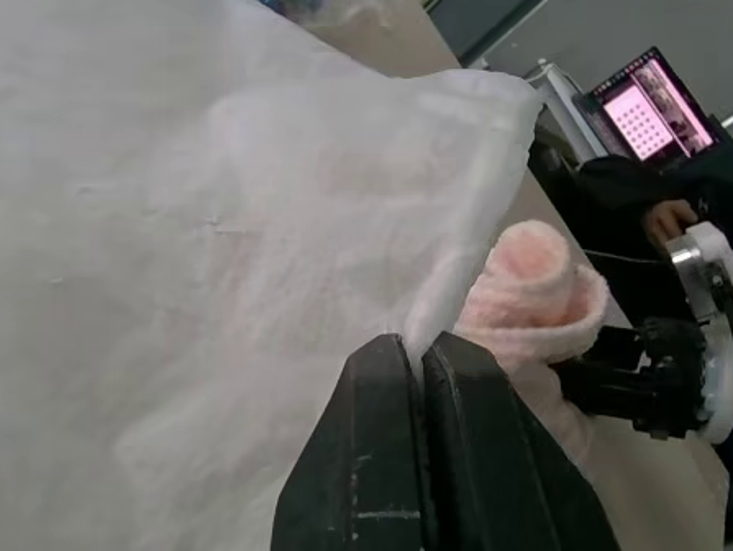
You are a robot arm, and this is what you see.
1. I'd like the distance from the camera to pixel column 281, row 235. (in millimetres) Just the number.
143
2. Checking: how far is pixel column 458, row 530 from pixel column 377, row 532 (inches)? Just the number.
0.3
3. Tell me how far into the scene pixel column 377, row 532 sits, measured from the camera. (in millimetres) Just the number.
58
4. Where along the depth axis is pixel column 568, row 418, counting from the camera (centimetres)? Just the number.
34.2
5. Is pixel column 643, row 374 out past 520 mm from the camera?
no
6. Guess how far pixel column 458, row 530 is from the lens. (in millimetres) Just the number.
60
